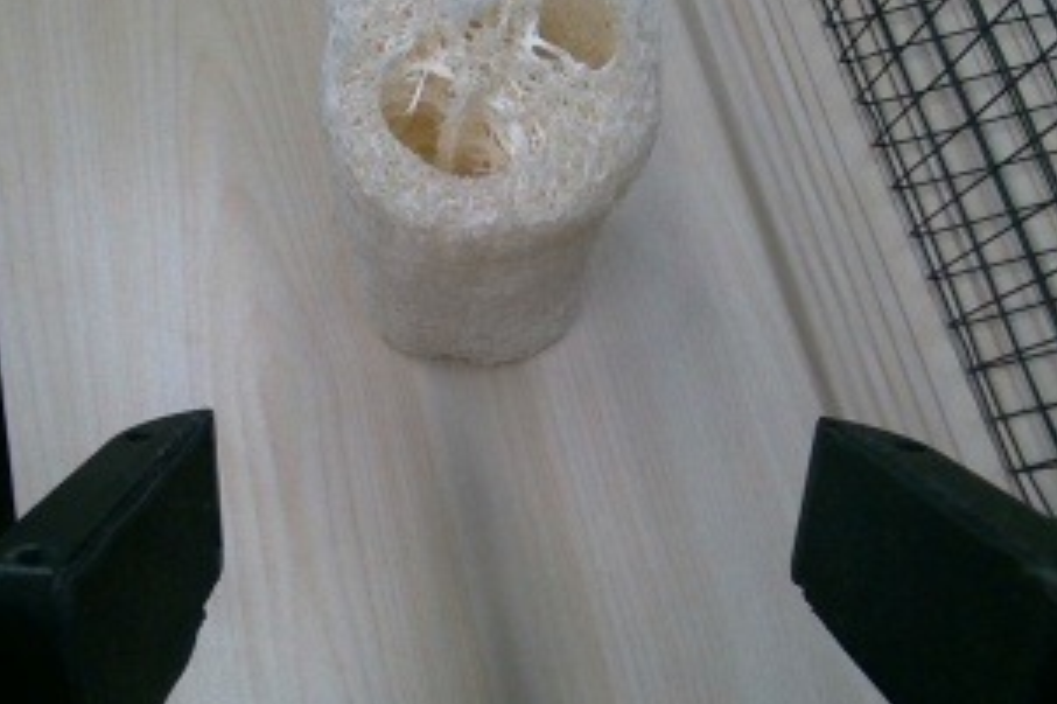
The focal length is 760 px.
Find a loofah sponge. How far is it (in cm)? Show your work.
Position in the image: (488, 85)
Endpoints: (334, 169), (638, 169)
Span in the image = 638 − 334 = 304 px
Real span ≈ 5.1 cm
Depth = focal length × real span ÷ span in the image = 760 × 5.1 ÷ 304 = 12.7 cm
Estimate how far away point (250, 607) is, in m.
0.185
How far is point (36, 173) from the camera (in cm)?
21.3
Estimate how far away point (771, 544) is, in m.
0.186
